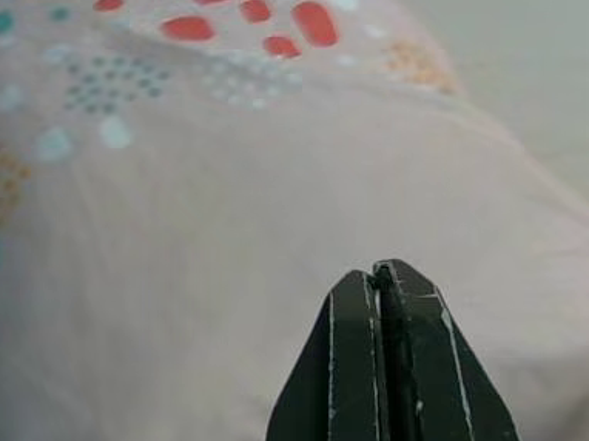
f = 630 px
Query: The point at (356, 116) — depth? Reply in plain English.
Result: The z-distance from the camera to the point at (356, 116) is 37 centimeters.
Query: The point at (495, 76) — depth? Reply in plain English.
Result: The z-distance from the camera to the point at (495, 76) is 53 centimeters.
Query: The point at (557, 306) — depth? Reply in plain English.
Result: The z-distance from the camera to the point at (557, 306) is 30 centimeters.
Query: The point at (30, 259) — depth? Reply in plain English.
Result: The z-distance from the camera to the point at (30, 259) is 34 centimeters.
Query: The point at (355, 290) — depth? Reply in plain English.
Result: The z-distance from the camera to the point at (355, 290) is 10 centimeters.
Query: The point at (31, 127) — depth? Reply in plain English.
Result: The z-distance from the camera to the point at (31, 127) is 38 centimeters.
